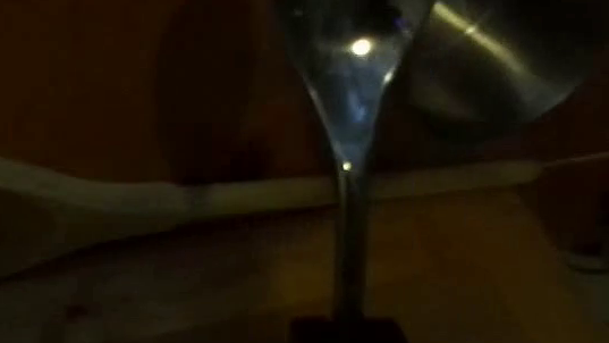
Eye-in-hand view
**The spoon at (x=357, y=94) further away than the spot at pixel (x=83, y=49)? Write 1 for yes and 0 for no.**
0

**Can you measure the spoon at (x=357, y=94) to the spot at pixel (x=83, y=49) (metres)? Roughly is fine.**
I get 0.12 m.

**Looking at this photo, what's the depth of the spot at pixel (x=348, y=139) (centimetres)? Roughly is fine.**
15 cm or so.

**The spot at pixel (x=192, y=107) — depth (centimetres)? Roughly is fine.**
Maybe 29 cm.

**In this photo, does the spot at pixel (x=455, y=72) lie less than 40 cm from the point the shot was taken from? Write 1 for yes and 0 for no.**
1

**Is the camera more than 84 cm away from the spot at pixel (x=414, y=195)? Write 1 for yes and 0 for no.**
0

